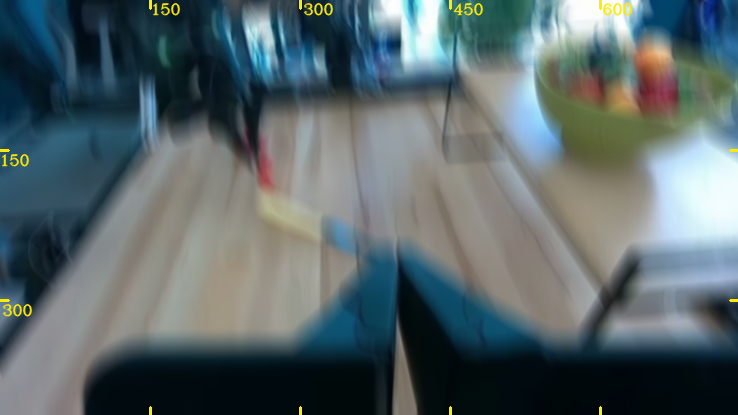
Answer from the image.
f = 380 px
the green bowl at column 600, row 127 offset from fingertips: 17.2 cm to the right; 1.1 cm up; 19.9 cm forward
